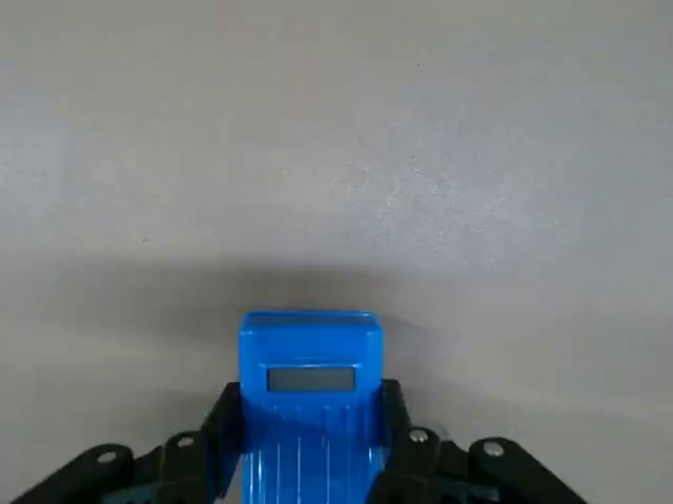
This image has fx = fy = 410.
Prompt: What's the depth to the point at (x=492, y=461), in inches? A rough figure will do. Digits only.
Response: 4

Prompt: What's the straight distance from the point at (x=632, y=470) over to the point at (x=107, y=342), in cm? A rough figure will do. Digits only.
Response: 23

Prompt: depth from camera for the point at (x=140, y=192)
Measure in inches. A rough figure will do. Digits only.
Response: 7

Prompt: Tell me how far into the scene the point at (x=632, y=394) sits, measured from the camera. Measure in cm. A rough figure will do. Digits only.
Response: 17

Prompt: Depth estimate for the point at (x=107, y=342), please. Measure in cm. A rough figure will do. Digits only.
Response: 18

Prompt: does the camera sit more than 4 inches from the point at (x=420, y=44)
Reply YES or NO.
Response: YES.

